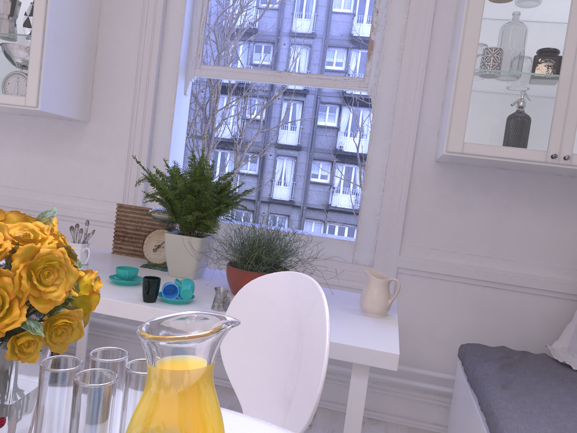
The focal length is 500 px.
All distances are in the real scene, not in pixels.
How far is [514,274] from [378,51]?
124cm

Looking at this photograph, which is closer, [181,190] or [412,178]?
[181,190]

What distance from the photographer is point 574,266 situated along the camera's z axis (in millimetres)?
2219

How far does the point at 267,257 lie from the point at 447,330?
3.54 ft

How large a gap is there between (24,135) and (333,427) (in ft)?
7.29

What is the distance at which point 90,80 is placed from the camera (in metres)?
2.63

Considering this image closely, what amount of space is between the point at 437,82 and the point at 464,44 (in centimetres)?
40

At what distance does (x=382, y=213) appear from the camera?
2380mm

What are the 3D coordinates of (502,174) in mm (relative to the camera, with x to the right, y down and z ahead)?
(968, -190, 2263)

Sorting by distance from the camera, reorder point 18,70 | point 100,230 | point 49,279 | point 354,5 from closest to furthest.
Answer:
point 49,279
point 18,70
point 354,5
point 100,230

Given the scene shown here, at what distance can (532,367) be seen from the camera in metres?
1.86

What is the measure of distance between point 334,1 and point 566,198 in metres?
1.45

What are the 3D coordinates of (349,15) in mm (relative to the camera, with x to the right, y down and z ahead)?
(305, -1012, 2517)

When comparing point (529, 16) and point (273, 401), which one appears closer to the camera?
point (273, 401)

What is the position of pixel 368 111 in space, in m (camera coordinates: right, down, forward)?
(0.91, -1.19, 5.65)

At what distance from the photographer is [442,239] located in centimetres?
233

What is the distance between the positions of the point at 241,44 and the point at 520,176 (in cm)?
153

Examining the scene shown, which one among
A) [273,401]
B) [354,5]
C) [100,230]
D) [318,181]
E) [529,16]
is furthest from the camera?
[318,181]

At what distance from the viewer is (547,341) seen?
7.39 ft

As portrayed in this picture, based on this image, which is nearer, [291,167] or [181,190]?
[181,190]

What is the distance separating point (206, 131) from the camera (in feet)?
13.5

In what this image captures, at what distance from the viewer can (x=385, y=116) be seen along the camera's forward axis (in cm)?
239

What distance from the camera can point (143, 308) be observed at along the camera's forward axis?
154 cm
